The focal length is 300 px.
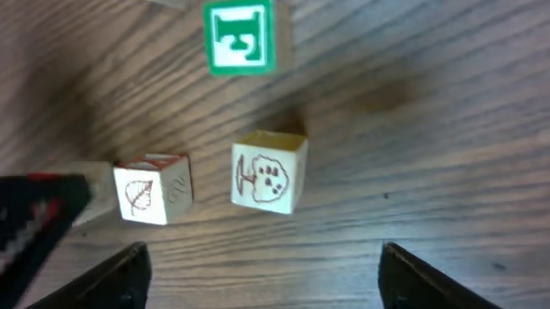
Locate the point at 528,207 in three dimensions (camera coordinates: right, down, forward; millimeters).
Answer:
(113, 23, 139)

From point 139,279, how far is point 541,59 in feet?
0.54

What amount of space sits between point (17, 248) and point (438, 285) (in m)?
0.15

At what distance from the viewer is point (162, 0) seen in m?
0.13

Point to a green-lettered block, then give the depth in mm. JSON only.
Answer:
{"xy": [239, 35], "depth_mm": 120}

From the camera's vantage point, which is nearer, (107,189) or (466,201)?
(466,201)

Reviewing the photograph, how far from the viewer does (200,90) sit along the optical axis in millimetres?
164

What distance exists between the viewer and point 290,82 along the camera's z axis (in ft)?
0.49

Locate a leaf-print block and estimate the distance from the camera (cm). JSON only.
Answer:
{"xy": [149, 189], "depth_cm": 15.4}

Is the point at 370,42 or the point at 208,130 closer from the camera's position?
the point at 370,42

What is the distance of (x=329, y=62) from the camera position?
142 mm

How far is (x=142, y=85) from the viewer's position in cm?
17.2

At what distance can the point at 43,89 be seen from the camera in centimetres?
19.3

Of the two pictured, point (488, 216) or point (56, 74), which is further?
point (56, 74)

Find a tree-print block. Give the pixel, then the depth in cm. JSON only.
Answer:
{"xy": [268, 172], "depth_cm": 13.4}

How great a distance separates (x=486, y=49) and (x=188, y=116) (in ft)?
0.47

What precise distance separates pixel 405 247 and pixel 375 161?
0.05 metres

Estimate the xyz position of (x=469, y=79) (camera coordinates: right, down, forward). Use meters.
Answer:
(0.082, -0.032, 0.130)

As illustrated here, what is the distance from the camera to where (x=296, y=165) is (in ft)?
0.43

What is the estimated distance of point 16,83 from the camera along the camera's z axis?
19.8 centimetres
